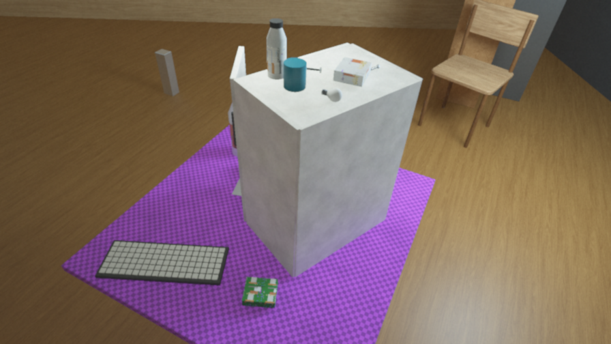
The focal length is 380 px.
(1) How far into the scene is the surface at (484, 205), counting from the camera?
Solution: 231.9 cm
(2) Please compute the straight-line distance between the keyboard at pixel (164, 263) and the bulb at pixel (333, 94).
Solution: 70.5 cm
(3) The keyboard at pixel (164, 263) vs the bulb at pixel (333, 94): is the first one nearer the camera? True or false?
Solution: false
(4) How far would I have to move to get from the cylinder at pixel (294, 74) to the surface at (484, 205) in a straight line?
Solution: 188.4 cm
